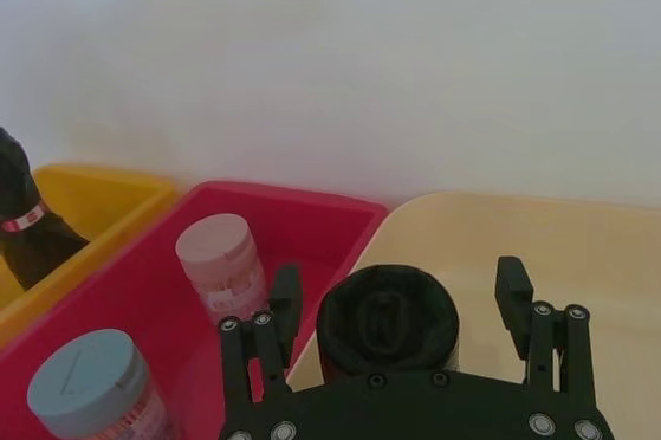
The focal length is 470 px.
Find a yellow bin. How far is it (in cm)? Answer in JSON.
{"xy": [107, 204], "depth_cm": 44.6}
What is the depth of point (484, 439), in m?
0.097
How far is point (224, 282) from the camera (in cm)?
31.0
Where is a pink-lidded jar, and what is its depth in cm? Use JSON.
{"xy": [216, 251], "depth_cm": 30.5}
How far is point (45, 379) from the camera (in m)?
0.232
